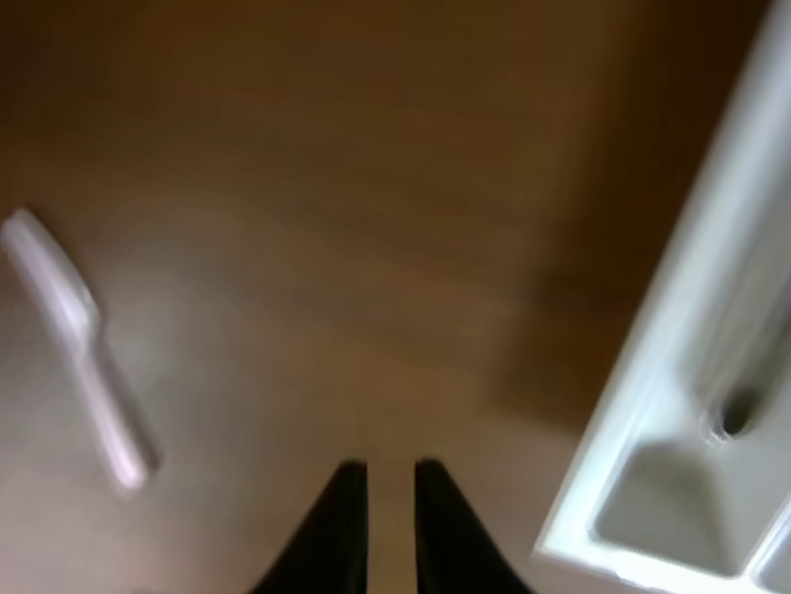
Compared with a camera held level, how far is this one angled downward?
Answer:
approx. 69 deg
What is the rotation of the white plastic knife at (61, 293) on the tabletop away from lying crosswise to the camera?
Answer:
approx. 76 deg
